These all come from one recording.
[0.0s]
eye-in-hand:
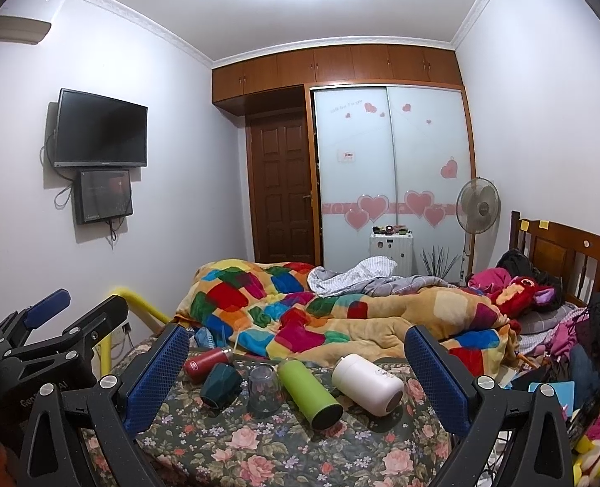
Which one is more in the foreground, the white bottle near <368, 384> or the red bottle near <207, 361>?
the white bottle
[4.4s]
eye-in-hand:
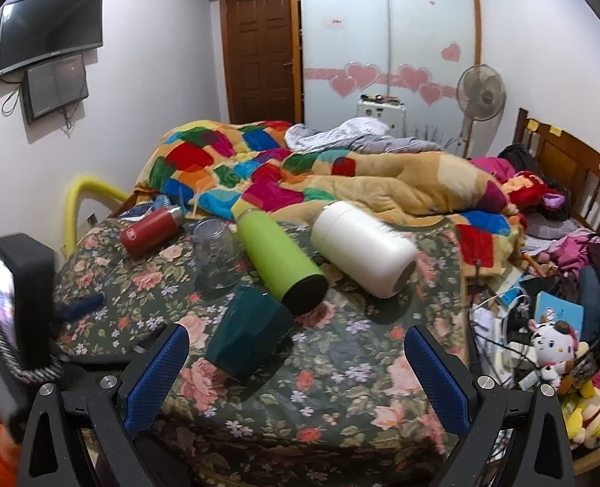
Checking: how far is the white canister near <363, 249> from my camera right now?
about 29.9 cm
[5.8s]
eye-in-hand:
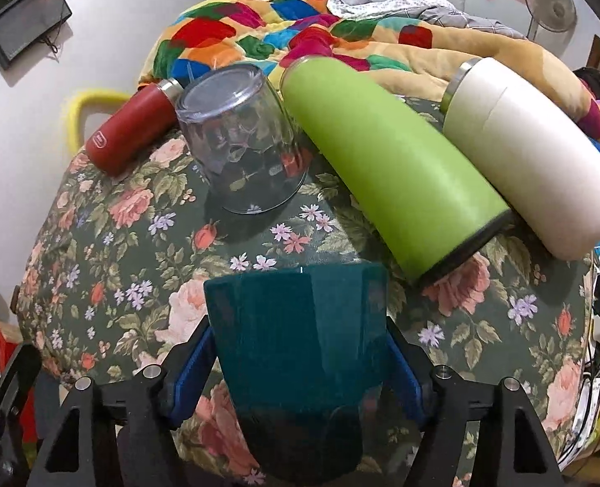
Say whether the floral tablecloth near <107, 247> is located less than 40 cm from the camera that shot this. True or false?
true
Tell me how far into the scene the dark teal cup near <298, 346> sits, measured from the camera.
about 7.3 cm
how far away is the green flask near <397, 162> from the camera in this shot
about 10.9 cm
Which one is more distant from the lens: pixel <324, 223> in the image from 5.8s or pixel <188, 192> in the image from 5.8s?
pixel <188, 192> in the image from 5.8s
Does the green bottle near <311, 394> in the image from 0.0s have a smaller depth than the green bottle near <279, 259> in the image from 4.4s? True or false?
false
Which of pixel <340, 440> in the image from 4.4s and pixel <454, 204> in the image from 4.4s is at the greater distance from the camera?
pixel <454, 204> in the image from 4.4s
